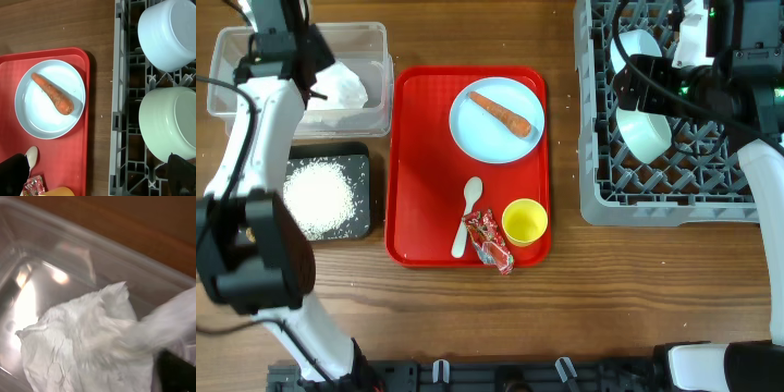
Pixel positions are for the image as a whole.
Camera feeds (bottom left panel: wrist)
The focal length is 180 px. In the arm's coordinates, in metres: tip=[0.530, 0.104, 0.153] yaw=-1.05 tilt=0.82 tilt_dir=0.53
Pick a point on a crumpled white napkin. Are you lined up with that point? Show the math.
Crumpled white napkin: at (89, 338)
Going straight down, the gripper lands at: (78, 359)
Gap right in the image ~ 0.013 m
Gap up in the image ~ 0.025 m
Image right, in the arm's axes = (cos(yaw), sin(yaw)) = (cos(-1.05), sin(-1.05)) = (0.498, -0.867)
Image up, in the arm's axes = (-sin(yaw), cos(yaw)) = (0.867, 0.498)
Move = gap right * image right + gap up * image up = 0.013 * (0.498, -0.867) + 0.025 * (0.867, 0.498) = (0.028, 0.001) m
Target = tip + move = (0.530, 0.104) + (0.028, 0.001) = (0.558, 0.105) m
Length of the move = sqrt(0.028**2 + 0.001**2) = 0.028 m
Lined up (within 0.02 m)? 0.028 >= 0.02, so no
